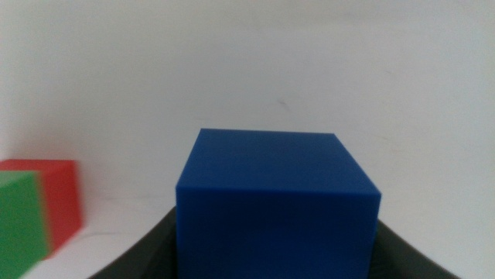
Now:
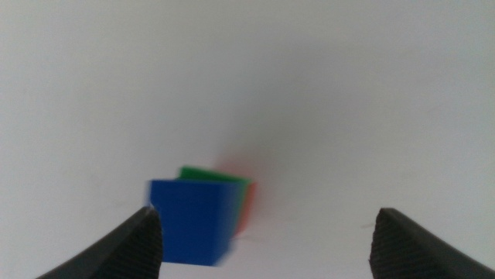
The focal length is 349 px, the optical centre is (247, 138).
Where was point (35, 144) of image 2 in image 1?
out of view
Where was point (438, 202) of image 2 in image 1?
[352, 120]
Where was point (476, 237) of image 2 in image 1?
[406, 154]
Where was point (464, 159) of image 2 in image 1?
[381, 52]
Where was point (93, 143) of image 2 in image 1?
out of view
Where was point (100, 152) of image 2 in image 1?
out of view
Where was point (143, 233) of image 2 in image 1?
on the gripper
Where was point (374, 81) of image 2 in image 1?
out of view
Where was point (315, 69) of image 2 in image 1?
out of view
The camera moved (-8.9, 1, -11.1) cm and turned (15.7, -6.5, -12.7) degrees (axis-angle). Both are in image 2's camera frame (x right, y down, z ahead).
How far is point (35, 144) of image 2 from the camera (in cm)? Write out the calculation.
In image 1: out of view, so can't triangulate
Depth by eye ≈ 39.4 cm
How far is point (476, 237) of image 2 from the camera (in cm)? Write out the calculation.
In image 1: (406, 154)
Lens distortion: small
Without the rotation = (406, 154) rotated by (-15.7, 6.5, 12.7) degrees = (450, 302)
Parallax in y = 302 - 237 = 65 px
Pixels from centre = 302 - 138 = 164 px
Depth = (focal length * move down - pixels from centre * move ahead) / parallax = (349 * 1 - 164 * (-11.1)) / 65 = (349 - (-1820.4)) / 65 = 2169.4 / 65 = 33.4 cm
